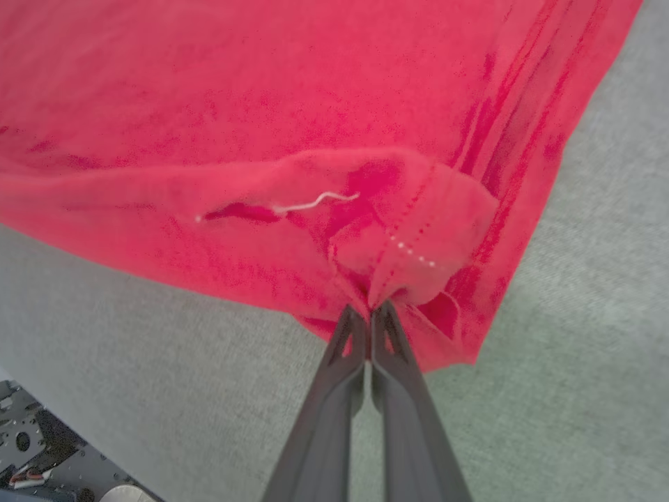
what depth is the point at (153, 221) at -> About 6.2 in.
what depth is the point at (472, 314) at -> About 5.1 in.
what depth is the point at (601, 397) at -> About 4.7 in.
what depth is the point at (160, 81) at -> About 6.9 in.
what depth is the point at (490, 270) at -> About 5.1 in.
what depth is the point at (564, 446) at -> About 4.7 in.
